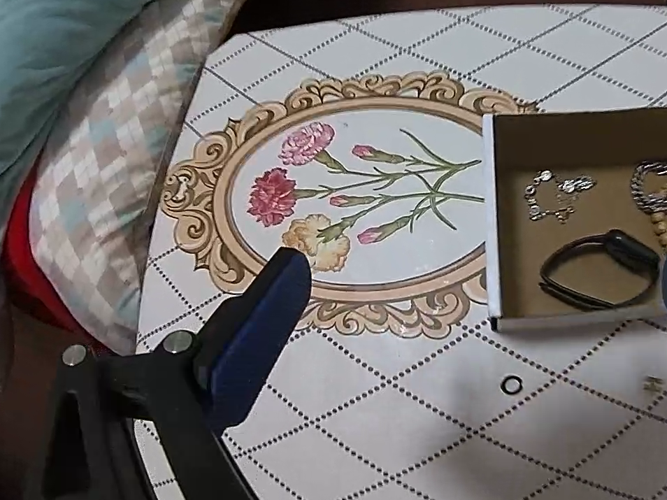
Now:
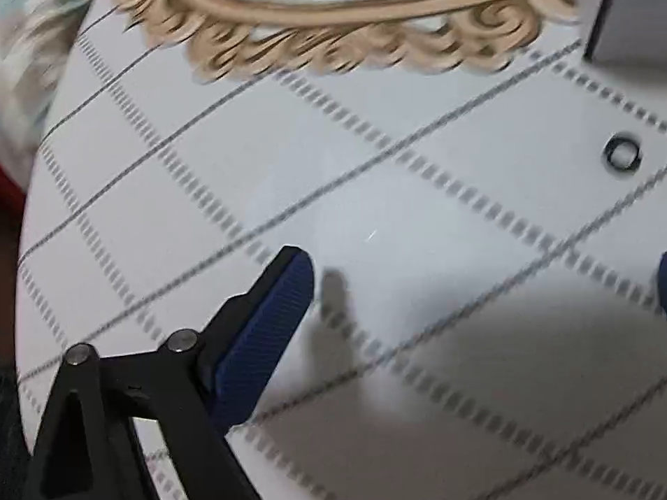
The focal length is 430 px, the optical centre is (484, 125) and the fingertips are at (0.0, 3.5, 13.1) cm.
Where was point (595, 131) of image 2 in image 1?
[496, 372]
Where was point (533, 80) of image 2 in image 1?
[463, 343]
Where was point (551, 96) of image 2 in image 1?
[472, 352]
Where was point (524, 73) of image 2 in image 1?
[458, 338]
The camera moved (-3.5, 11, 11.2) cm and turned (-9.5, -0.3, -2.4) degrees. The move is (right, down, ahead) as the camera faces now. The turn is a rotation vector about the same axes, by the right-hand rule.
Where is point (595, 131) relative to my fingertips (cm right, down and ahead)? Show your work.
In image 1: (496, 372)
Lens distortion: too large to triangulate
Depth ≈ 14.3 cm
Right of the camera = (x - centre x) * depth / focal length = (595 - 484) * 14.3 / 430 = 3.7 cm
Down from the camera = (y - centre y) * depth / focal length = (131 - 125) * 14.3 / 430 = 0.2 cm
Offset = (right, down, depth) - fingertips = (3.7, 0.2, 14.3) - (0.0, 3.5, 13.1) = (3.7, -3.3, 1.2) cm
Between the fingers? no
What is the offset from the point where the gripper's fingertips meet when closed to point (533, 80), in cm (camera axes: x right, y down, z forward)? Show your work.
In image 1: (463, 343)
Lens distortion: too large to triangulate
Depth ≈ 15.1 cm
Right of the camera = (x - centre x) * depth / focal length = (533 - 484) * 15.1 / 430 = 1.7 cm
Down from the camera = (y - centre y) * depth / focal length = (80 - 125) * 15.1 / 430 = -1.6 cm
Offset = (right, down, depth) - fingertips = (1.7, -1.6, 15.1) - (0.0, 3.5, 13.1) = (1.7, -5.1, 2.0) cm
Between the fingers? no
